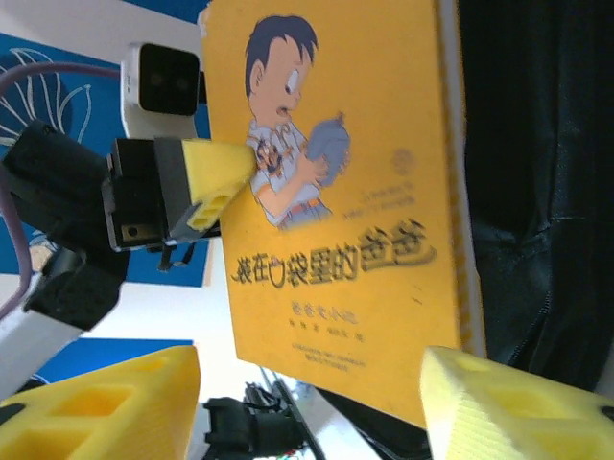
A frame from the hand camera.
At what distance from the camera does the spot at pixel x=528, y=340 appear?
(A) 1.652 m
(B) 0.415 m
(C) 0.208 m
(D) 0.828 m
C

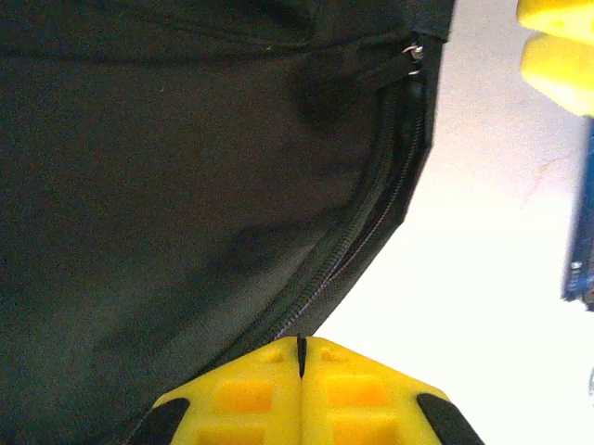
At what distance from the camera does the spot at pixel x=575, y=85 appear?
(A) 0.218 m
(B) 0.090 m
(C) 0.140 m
C

